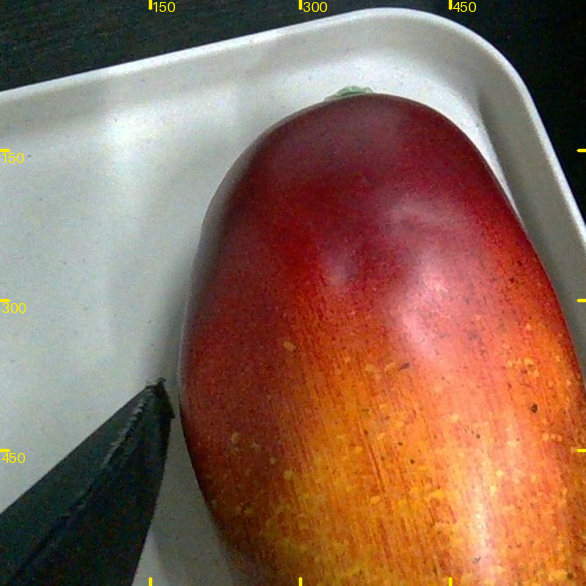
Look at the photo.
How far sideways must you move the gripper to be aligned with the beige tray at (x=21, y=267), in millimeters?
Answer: Left by 81 millimetres
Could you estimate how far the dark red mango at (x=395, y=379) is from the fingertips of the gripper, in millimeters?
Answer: 31 millimetres
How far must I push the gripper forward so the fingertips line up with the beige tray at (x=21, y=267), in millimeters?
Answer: 34 millimetres
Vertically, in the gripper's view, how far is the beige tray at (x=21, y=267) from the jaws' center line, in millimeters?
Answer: Up by 5 millimetres
